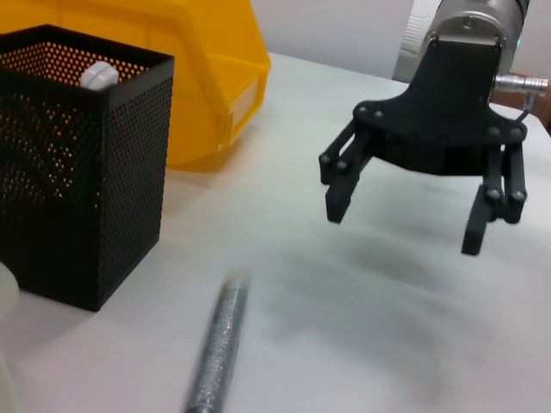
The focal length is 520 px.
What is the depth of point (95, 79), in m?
0.198
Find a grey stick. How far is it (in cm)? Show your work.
Location: (217, 345)
Edges: (205, 339), (237, 348)
Size in the image = √((237 − 205)² + (348 − 339)²) = 33 px
Physical size ≈ 1.5 cm
Distance from the camera = focal length × physical size / size in the image = 520 × 1.5 / 33 = 23.6 cm
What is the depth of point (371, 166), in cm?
46.8
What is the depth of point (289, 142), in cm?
48.7
